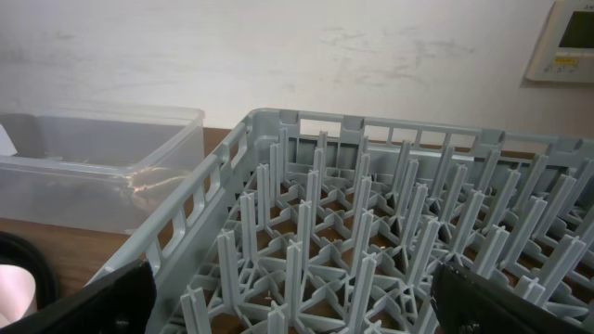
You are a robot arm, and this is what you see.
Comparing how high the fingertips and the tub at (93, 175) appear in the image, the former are lower.
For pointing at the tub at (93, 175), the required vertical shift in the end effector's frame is down.
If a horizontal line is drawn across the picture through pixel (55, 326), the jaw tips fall above it.
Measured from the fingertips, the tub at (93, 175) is 28.5cm away.
